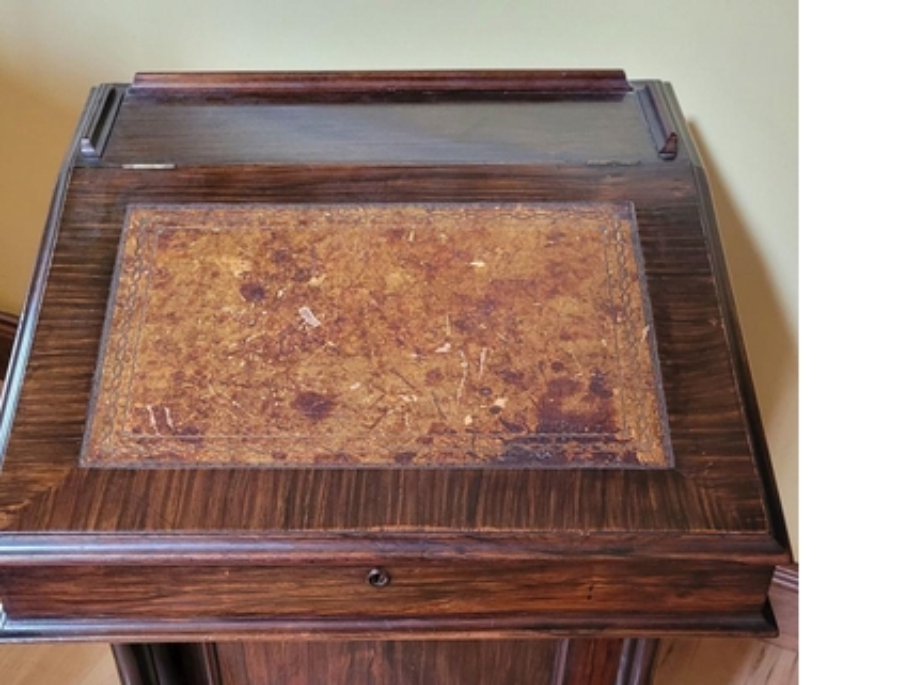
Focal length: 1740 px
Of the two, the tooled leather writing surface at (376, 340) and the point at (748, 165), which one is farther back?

Given the tooled leather writing surface at (376, 340) and the point at (748, 165), the farther one from the lens is the point at (748, 165).

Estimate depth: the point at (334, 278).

Relative to the camera, the point at (334, 278) sits at a depth of 136.8 centimeters.

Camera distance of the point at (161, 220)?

In this image, the depth of the point at (161, 220) is roughly 141.3 centimeters.

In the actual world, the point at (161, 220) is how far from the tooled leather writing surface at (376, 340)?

In the real scene, the point at (161, 220) and the tooled leather writing surface at (376, 340) are separated by 22.3 centimeters, point to point.

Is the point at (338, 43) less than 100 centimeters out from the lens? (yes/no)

no

